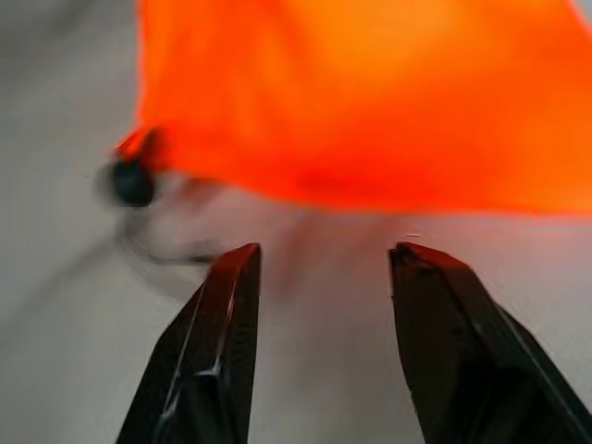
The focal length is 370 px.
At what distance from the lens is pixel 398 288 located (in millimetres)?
90

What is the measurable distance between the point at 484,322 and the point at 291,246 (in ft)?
0.236

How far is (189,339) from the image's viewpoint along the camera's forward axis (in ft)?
0.209

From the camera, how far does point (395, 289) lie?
0.295 feet

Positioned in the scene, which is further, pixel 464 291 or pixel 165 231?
pixel 165 231

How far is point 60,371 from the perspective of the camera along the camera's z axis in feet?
0.395

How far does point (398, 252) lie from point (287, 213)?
0.052 metres

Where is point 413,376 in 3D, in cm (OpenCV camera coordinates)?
(2.7, 3.4, 8.0)

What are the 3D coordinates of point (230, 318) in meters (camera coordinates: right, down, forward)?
(-0.011, 0.018, 0.067)

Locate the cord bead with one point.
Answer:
(132,181)

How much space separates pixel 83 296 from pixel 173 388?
0.096m

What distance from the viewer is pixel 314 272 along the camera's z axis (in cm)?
11.4

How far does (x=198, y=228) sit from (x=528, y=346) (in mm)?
111

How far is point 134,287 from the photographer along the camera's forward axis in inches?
5.25

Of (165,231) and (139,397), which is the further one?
(165,231)

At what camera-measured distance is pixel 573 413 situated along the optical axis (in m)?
0.056

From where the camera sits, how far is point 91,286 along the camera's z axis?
135mm
